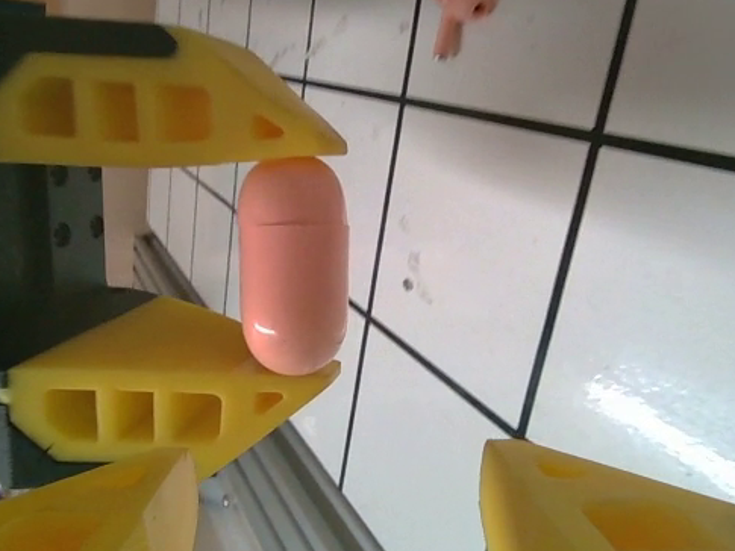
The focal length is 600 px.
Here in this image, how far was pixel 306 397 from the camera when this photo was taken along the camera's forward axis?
122 millimetres

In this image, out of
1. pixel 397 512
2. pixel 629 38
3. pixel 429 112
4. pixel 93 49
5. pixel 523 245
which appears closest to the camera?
pixel 93 49

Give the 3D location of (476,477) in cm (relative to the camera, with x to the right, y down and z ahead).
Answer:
(4.0, 7.4, 22.5)

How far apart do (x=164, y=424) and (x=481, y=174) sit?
0.142 meters

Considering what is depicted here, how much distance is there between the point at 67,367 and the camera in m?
0.113

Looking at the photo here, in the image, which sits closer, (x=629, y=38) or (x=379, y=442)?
(x=629, y=38)

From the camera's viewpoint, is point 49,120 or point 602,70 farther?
point 602,70

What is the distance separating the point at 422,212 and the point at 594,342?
0.301 ft

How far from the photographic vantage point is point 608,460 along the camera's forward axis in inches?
6.97

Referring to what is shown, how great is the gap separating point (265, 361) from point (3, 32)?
0.074m

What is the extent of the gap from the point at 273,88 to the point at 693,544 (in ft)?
0.310

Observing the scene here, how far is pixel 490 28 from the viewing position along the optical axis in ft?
0.678

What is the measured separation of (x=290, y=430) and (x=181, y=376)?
262 mm

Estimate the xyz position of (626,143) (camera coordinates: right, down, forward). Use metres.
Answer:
(0.070, -0.036, 0.166)

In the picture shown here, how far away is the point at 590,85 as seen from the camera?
17.4 cm

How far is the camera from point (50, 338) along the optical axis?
4.98 inches

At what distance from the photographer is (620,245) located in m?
0.170

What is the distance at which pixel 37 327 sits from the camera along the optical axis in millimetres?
131

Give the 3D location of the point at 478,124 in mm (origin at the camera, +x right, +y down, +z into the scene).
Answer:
(39, -54, 214)

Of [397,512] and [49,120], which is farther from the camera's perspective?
[397,512]

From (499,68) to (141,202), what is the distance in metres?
0.662

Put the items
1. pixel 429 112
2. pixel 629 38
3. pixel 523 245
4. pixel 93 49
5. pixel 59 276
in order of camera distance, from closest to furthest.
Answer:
pixel 93 49 → pixel 59 276 → pixel 629 38 → pixel 523 245 → pixel 429 112

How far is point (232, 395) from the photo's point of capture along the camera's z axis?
4.66 inches
